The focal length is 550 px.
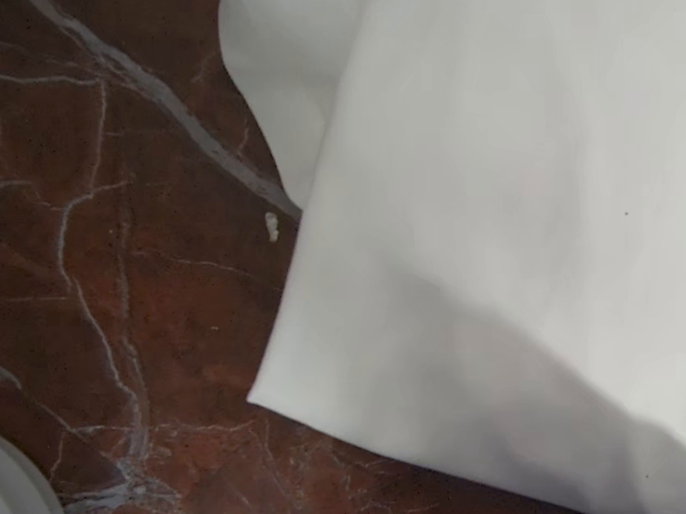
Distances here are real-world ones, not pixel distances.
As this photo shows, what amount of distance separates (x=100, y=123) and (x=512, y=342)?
139 millimetres

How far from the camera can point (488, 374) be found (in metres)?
0.158

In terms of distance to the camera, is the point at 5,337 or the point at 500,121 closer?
the point at 500,121

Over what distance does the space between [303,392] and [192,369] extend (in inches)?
1.87

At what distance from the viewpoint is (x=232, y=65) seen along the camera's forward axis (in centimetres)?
19.5

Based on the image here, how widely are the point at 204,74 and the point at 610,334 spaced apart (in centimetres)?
15.0

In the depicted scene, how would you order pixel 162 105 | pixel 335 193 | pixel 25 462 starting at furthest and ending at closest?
pixel 162 105 > pixel 25 462 > pixel 335 193

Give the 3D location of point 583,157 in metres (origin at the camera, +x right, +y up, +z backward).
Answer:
(0.075, 0.029, -0.165)

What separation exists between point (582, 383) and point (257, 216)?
11.6 cm

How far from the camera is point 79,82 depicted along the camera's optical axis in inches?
7.93

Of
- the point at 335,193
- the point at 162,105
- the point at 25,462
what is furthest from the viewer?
the point at 162,105

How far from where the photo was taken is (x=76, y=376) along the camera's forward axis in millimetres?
190

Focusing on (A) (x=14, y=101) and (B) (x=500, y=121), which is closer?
(B) (x=500, y=121)

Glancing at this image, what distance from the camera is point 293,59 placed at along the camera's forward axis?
182 millimetres

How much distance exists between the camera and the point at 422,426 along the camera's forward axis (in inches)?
6.35

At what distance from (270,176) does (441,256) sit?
6.7 centimetres

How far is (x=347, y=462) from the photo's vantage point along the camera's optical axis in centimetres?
18.4

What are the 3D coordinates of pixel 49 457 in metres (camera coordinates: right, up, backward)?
(-0.084, -0.058, -0.187)

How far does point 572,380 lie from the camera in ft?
0.519

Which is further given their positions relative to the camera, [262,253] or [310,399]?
[262,253]

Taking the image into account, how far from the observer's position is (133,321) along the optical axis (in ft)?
0.628

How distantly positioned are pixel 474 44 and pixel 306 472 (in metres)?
0.134

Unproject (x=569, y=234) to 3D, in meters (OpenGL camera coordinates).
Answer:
(0.070, 0.007, -0.161)
